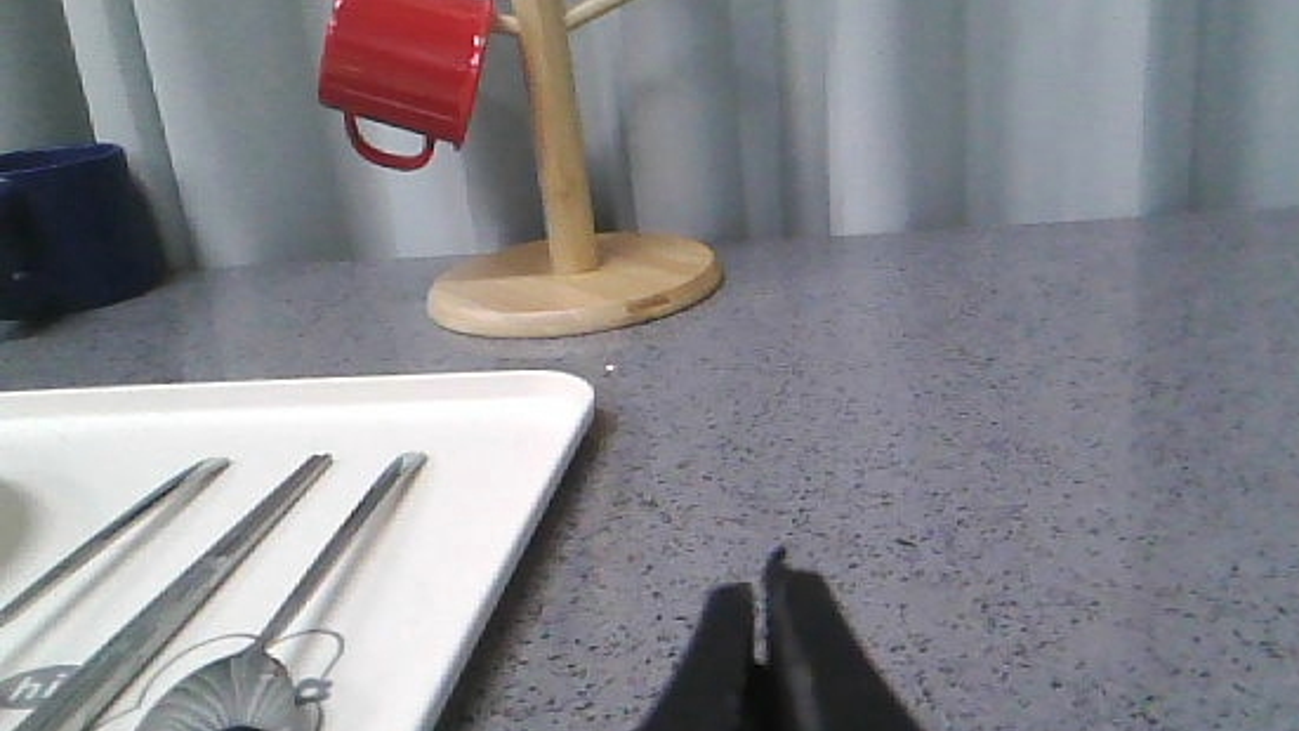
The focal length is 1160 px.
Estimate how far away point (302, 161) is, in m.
0.70
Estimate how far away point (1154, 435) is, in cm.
39.5
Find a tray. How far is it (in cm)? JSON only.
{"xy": [390, 628], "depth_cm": 31.8}
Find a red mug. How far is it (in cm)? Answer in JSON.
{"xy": [406, 43], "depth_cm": 51.2}
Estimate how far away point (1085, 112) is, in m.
0.65
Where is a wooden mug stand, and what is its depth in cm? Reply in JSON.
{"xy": [578, 281], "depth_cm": 57.8}
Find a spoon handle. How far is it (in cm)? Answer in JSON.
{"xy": [406, 463], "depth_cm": 41.3}
